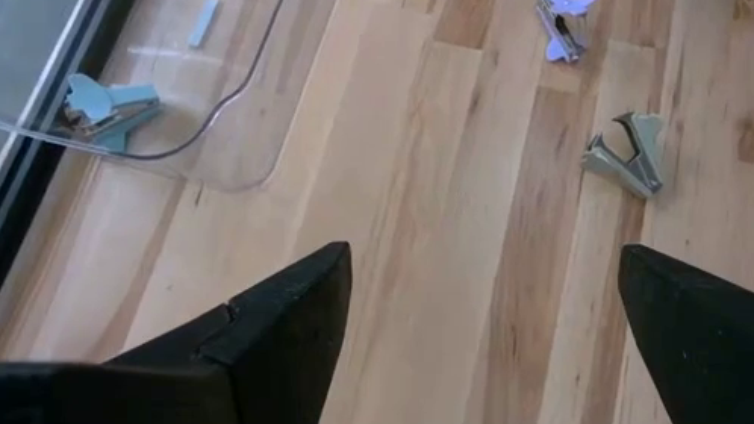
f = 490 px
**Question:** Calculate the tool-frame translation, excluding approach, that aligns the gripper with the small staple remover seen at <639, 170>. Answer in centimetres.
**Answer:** 11.7 centimetres to the right and 4.2 centimetres down

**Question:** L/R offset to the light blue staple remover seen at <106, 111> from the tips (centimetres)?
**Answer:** 22.8 centimetres to the left

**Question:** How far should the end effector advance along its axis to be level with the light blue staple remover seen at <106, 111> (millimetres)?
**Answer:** ~212 millimetres

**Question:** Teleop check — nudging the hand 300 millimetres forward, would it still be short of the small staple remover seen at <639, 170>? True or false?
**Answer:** false

